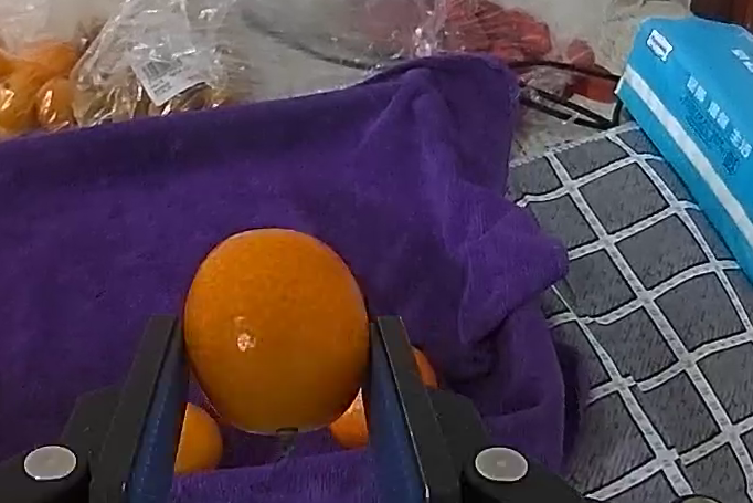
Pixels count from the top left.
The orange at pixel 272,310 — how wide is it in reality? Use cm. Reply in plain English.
The true width of the orange at pixel 272,310 is 3.0 cm.
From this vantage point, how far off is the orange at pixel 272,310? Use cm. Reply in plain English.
The camera sees the orange at pixel 272,310 at a depth of 10.4 cm.
